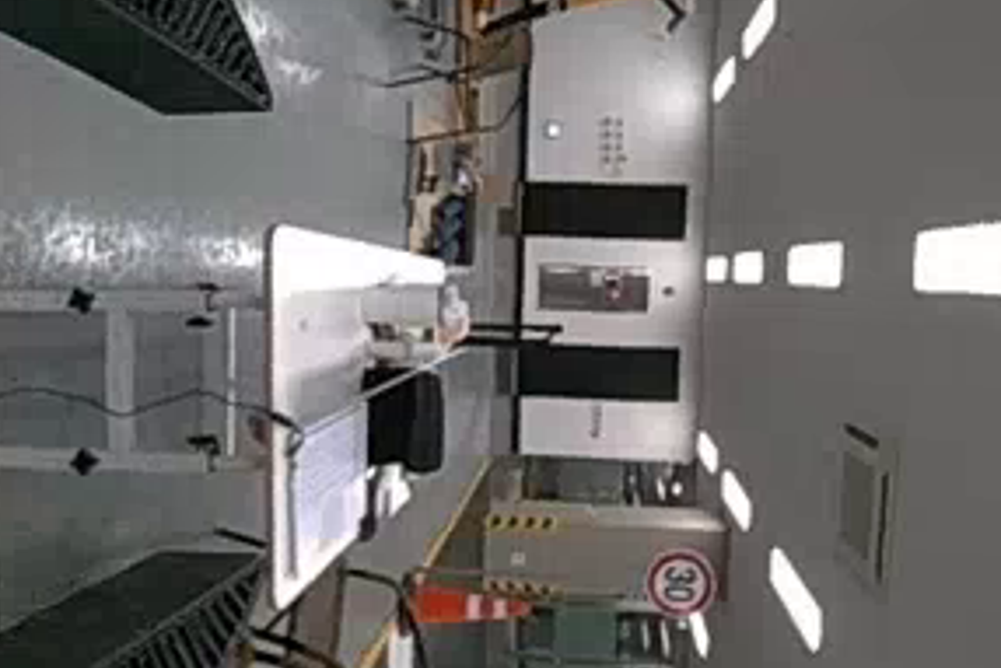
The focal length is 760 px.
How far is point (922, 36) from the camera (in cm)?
372.6
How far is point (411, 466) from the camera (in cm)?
153.5
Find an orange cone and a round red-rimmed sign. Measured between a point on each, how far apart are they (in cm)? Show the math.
Orange cone: at (449, 606), depth: about 477.4 cm
Round red-rimmed sign: at (680, 571), depth: about 490.8 cm
Difference across the image: about 149.1 cm
Depth difference = 490.8 - 477.4 = 13.4 cm
Total distance = sqrt(difference across the image^2 + depth difference^2) = sqrt(149.1^2 + 13.4^2) = 149.7 cm
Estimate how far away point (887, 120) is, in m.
4.155
